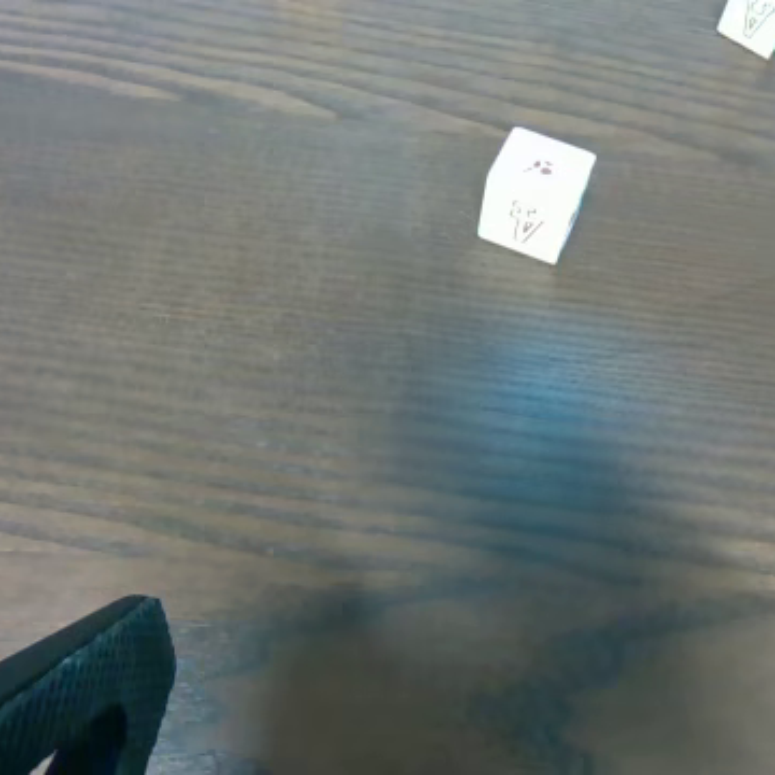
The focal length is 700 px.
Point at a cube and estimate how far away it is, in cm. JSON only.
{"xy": [539, 173], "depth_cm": 23.0}
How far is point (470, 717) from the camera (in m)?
0.173
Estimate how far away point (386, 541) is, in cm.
19.3
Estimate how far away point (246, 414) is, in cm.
20.7
